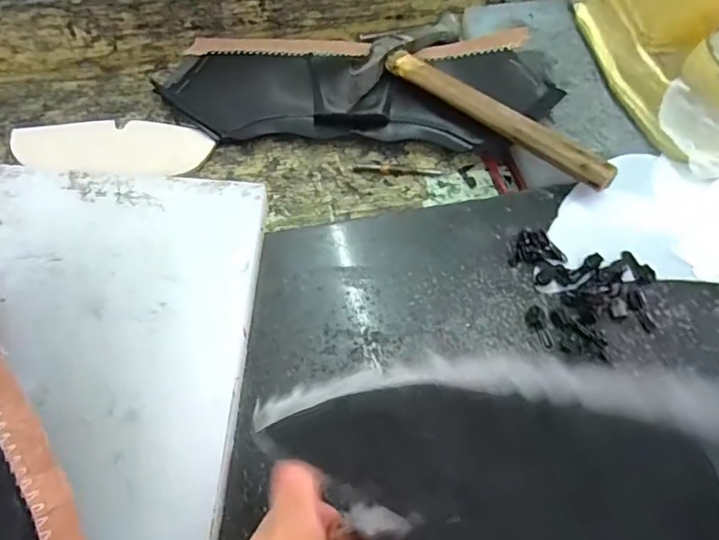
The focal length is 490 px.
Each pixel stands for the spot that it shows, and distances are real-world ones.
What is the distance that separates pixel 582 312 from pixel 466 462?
7.97 inches

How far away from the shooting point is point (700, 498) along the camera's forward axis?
0.112 meters

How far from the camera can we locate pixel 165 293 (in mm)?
287

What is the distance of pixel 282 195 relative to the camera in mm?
388

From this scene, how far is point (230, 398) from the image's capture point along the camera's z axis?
0.264 metres

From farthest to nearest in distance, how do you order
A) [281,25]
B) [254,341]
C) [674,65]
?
1. [281,25]
2. [674,65]
3. [254,341]

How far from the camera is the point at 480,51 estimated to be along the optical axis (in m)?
0.422

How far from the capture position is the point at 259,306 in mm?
316

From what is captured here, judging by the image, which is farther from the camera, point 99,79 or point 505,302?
point 99,79

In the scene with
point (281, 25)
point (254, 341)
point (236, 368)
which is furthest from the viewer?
point (281, 25)

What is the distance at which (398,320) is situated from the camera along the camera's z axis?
1.049 ft

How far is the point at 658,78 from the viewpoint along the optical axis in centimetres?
37.9

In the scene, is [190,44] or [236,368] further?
[190,44]

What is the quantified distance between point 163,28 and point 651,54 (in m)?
0.405

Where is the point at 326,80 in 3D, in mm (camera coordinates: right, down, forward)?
(-29, -170, 430)

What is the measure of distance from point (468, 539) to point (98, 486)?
180 millimetres

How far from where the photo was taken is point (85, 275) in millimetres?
287

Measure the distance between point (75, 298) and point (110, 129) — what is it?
0.613ft

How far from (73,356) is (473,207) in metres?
0.278

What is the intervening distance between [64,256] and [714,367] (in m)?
0.412

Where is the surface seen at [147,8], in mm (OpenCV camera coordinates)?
(-179, -220, 396)

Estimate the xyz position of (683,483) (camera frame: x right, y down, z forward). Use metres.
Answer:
(0.073, 0.048, 0.115)

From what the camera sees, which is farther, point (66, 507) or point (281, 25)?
point (281, 25)
